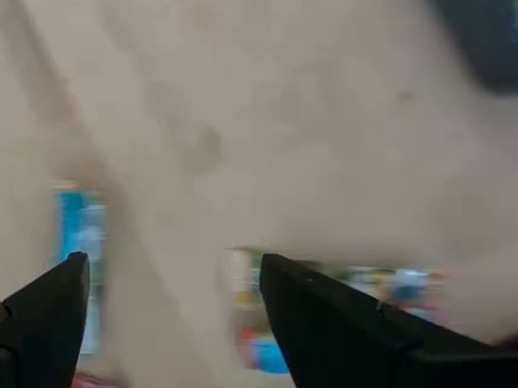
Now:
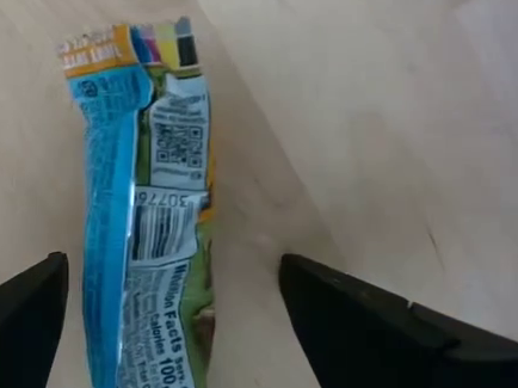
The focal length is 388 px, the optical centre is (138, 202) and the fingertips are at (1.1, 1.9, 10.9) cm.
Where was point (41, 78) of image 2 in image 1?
[42, 188]
